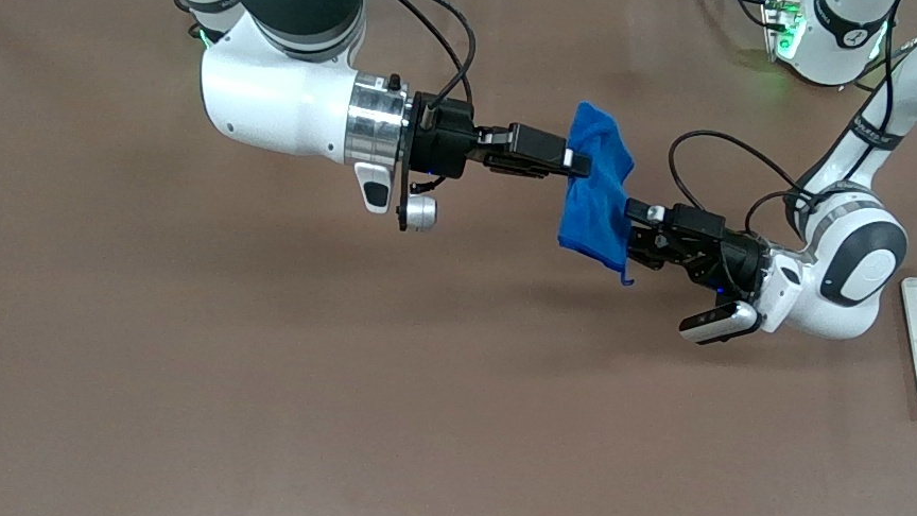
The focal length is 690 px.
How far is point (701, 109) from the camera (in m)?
1.273
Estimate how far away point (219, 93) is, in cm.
59.0
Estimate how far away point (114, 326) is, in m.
1.146
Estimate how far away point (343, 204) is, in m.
1.216
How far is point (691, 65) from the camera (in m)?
1.311
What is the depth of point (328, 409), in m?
1.093
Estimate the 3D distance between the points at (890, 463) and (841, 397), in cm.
11.7
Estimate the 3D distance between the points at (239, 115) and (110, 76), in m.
0.952
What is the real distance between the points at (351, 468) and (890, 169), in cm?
104.4
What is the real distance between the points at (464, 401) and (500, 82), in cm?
60.0
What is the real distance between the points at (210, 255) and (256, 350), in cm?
19.9
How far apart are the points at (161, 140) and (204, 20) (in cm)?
25.4
